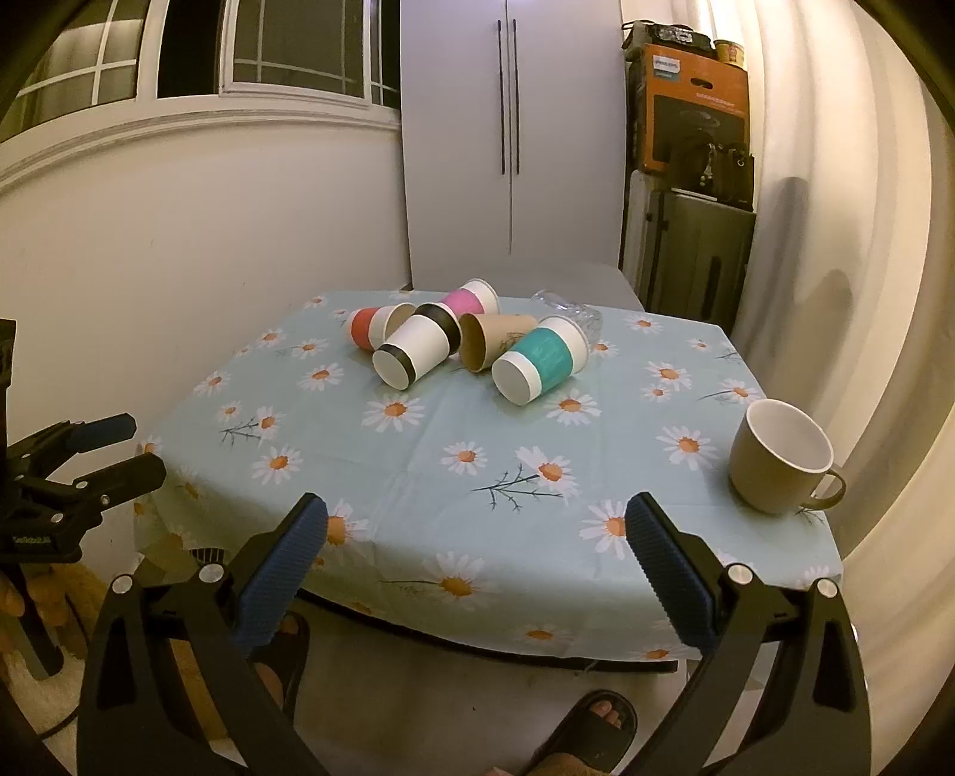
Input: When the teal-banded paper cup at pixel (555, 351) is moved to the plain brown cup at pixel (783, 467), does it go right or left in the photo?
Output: Right
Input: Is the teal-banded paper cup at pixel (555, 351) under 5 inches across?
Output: Yes
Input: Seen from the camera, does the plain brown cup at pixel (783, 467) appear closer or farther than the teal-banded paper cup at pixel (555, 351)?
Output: Closer
